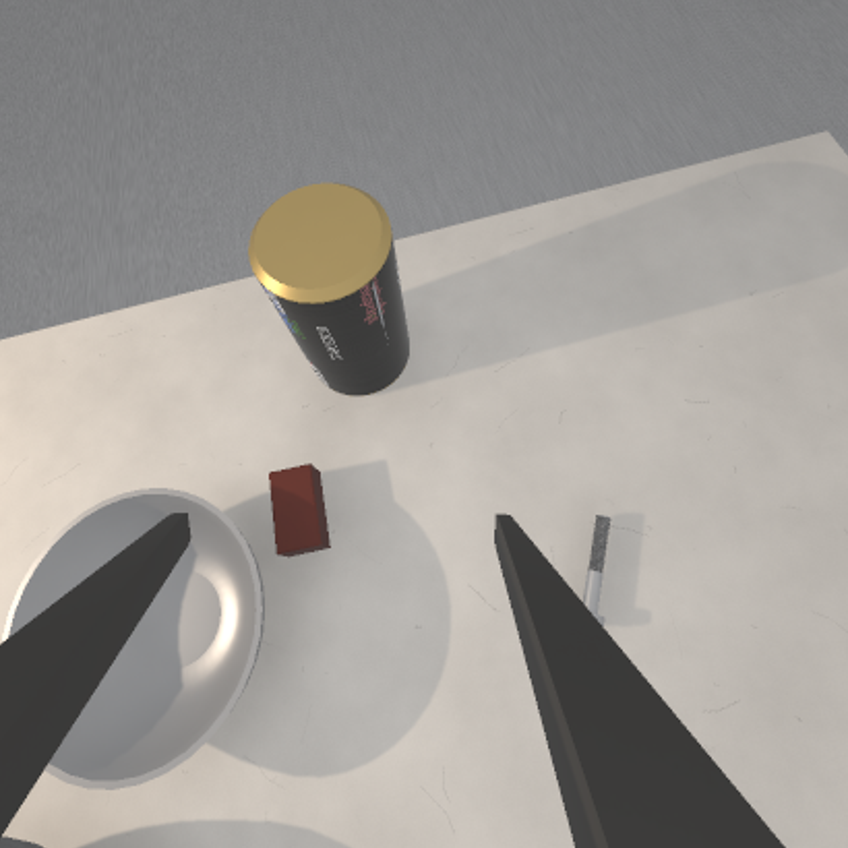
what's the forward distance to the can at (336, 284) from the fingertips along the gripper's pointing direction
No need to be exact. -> 5in
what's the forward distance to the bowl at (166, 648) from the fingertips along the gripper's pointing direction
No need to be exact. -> 5in
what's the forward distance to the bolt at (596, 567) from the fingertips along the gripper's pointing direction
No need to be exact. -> 5in
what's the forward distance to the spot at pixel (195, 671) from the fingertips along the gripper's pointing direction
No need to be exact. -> 4in
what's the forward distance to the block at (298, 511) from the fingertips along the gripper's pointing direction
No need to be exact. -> 6in
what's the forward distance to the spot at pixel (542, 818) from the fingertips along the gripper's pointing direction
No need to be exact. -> 3in
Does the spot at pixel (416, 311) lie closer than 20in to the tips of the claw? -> yes
